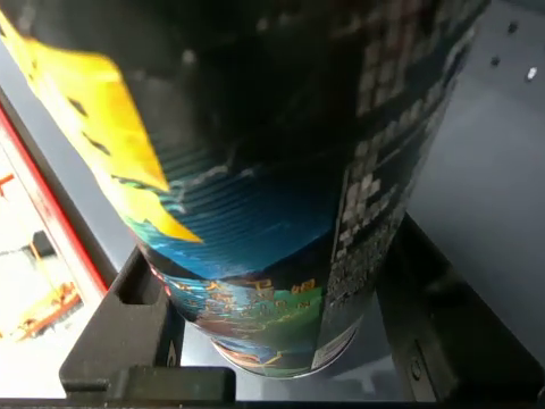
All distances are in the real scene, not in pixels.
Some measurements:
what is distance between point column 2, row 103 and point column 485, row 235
39.0cm
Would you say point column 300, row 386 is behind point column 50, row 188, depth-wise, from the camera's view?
no
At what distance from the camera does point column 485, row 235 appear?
21.8cm
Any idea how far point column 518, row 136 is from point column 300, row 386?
21.9cm
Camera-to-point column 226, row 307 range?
7.8cm
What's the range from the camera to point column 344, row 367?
17.8cm
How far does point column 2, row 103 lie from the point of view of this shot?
31.7cm
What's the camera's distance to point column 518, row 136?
25.8cm
